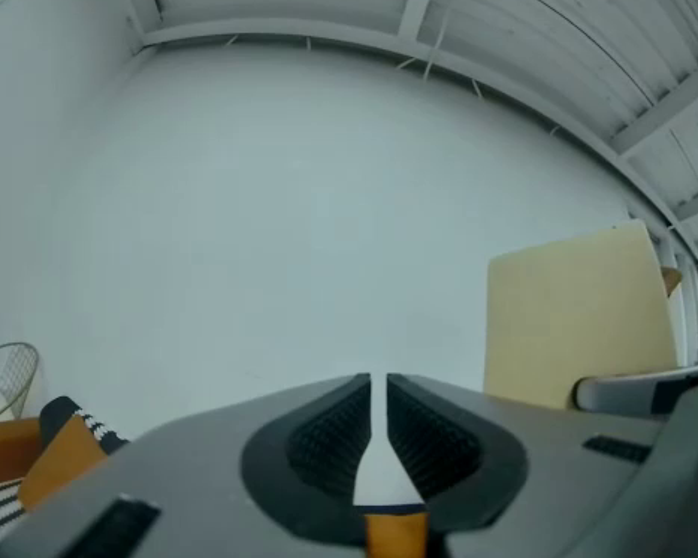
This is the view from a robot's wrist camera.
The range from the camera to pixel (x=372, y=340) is 25.8 inches.
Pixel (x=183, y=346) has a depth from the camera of 24.1 inches.
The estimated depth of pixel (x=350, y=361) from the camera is 25.2 inches.
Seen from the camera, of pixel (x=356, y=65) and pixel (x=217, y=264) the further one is pixel (x=356, y=65).
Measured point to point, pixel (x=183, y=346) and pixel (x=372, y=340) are 22.7 inches apart.
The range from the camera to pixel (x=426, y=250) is 28.9 inches.
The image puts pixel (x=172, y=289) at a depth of 25.4 inches.
